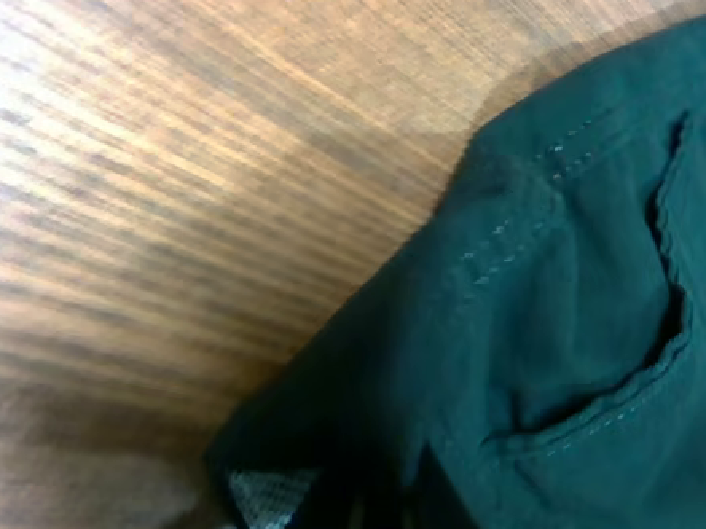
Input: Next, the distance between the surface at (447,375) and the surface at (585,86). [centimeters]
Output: 9.0 centimeters
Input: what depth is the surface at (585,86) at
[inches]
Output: 5.4 inches
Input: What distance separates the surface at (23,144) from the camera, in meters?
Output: 0.074 meters
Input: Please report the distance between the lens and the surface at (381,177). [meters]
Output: 0.108 meters
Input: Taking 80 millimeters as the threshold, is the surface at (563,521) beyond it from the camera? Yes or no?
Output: Yes
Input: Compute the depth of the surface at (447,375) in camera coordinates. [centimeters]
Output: 11.0 centimeters
